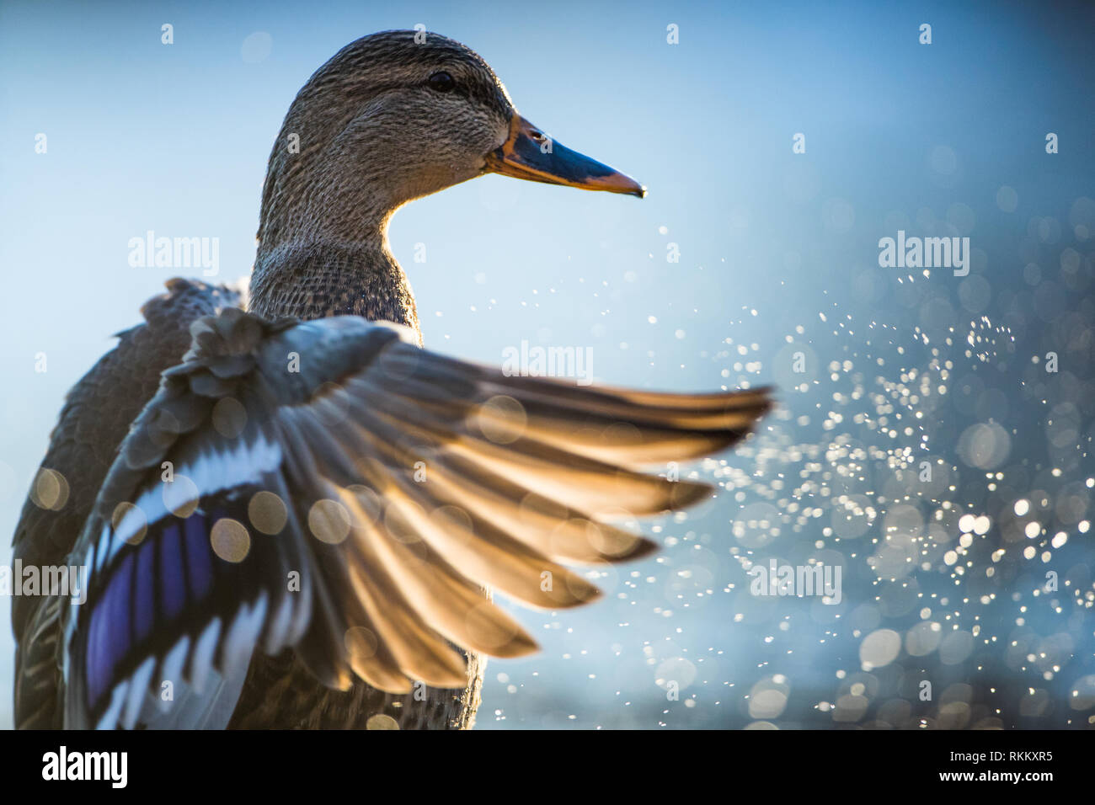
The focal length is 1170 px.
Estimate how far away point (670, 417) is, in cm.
31.8
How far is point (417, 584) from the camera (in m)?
0.340
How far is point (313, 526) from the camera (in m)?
0.353
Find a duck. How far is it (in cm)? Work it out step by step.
Location: (335, 452)
Opposite edges: (121, 727), (565, 151)
Size in pixels = sqrt((565 - 121)^2 + (727 - 151)^2) = 727 px
Actual size: about 23.0 cm
Depth = focal length * actual size / size in pixels = 1170 * 23.0 / 727 = 37.0 cm
